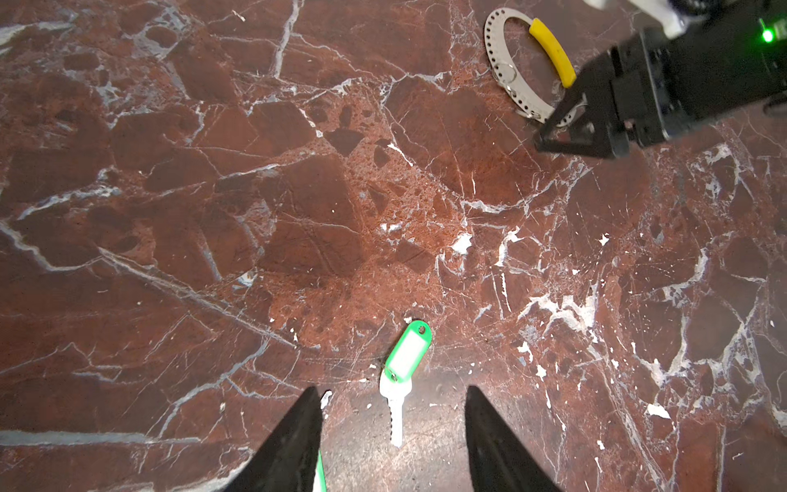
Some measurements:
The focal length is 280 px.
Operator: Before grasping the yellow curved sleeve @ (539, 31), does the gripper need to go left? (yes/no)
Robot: No
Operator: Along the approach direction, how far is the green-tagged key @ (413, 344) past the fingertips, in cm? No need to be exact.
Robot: 10 cm
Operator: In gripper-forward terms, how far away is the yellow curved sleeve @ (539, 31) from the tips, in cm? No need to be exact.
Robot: 30 cm
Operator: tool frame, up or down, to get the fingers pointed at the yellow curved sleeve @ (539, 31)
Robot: Up
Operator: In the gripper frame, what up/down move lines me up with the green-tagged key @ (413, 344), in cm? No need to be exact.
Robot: Down by 7 cm
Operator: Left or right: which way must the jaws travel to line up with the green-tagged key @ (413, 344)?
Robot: Right
